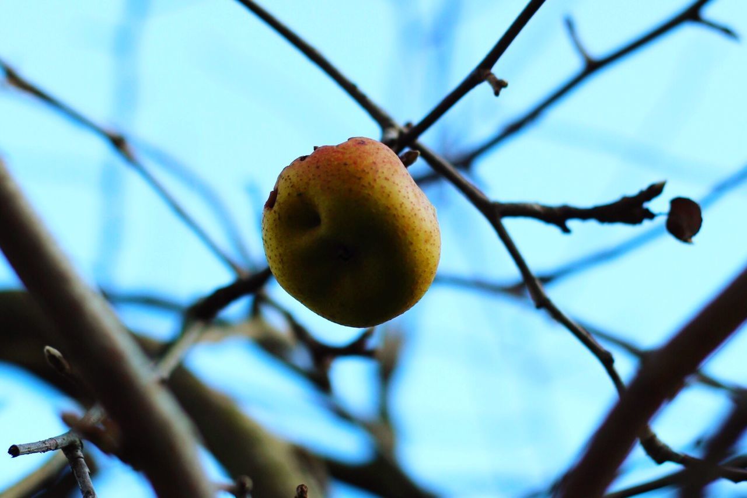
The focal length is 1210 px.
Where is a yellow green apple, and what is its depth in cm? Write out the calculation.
Pixel: (352, 234)
Endpoints: (309, 156), (395, 316)
Apparent size = √((395 - 309)² + (316 - 156)²) = 182 px
Physical size ≈ 6.2 cm
Depth = focal length · physical size / apparent size = 1210 · 6.2 / 182 = 41.2 cm
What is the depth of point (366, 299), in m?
0.42
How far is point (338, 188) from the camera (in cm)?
40.5
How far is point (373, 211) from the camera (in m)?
0.40
